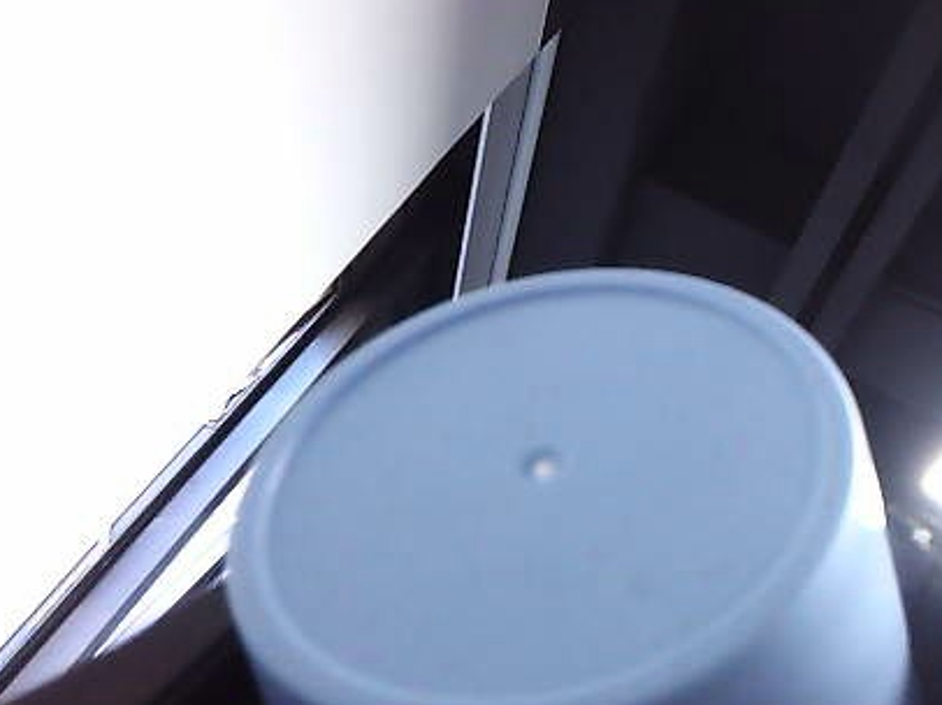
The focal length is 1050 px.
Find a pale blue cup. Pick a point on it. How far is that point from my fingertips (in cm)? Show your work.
Where the fingertips would meet: at (615, 543), depth ≈ 13.3 cm
Pale blue cup: at (555, 515), depth ≈ 8.8 cm
Forward = object depth - fingertip depth = 8.8 - 13.3 = -4.5 cm
Right of the fingertips ≈ -0.5 cm
Down from the fingertips ≈ -1.1 cm
Straight-line distance = sqrt(forward^2 + right^2 + down^2) = sqrt((-4.5)^2 + (-0.5)^2 + (-1.1)^2) = 4.7 cm
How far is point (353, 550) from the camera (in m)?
0.088
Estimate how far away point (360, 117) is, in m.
1.538
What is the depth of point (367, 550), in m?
0.088
